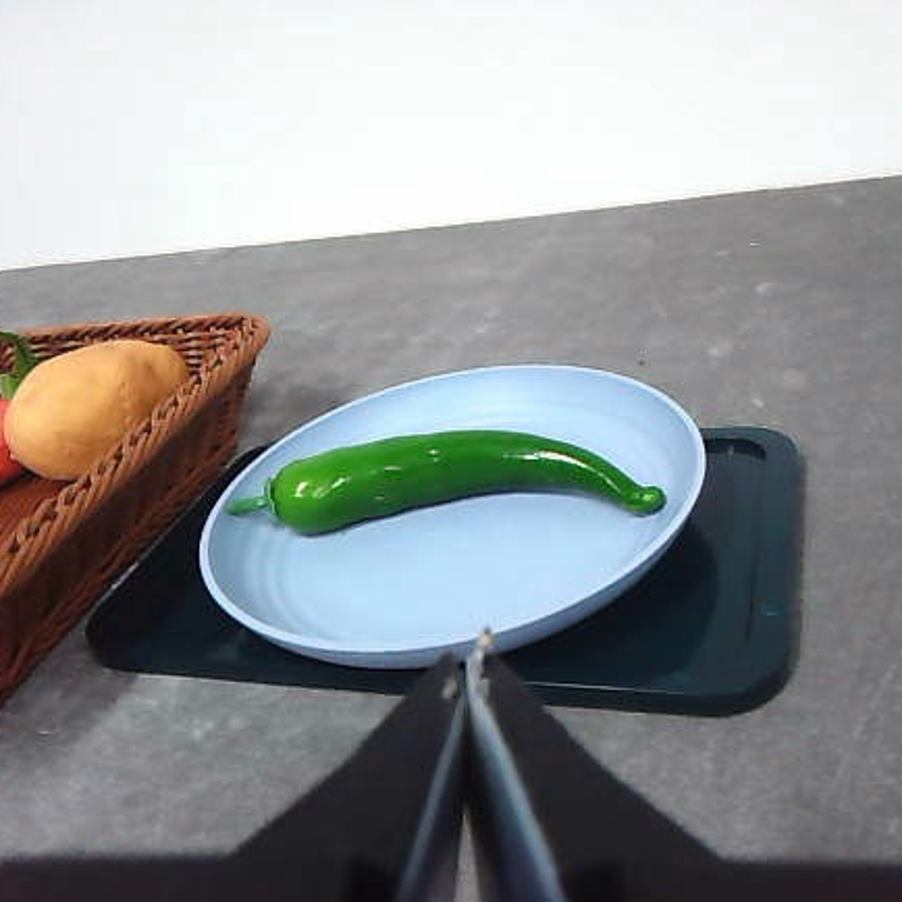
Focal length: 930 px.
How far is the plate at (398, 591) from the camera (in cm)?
34.4
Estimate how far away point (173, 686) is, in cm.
34.5
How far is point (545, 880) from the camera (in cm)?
7.8
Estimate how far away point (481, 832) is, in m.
0.114
